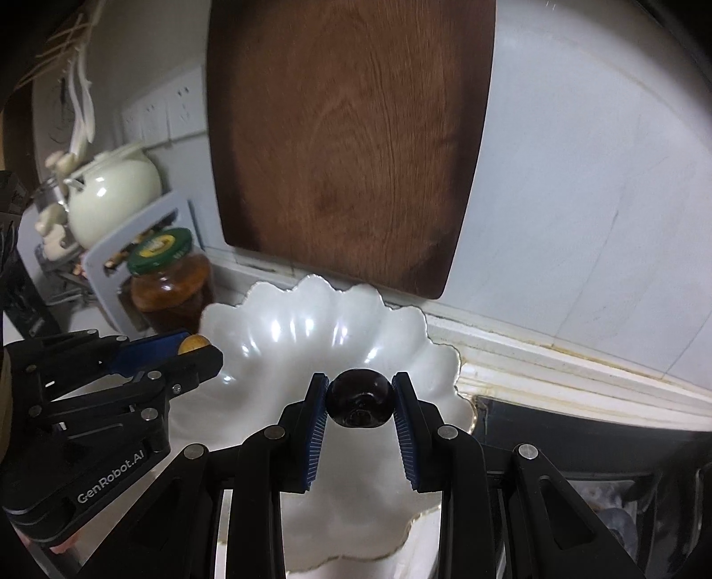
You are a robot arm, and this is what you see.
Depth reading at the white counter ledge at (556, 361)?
roughly 27.0 centimeters
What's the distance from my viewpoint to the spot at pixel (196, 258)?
roughly 25.4 centimeters
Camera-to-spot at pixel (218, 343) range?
roughly 26.8 centimeters
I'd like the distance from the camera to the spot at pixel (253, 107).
roughly 19.1 centimeters
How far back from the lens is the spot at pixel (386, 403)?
roughly 10.7 centimeters
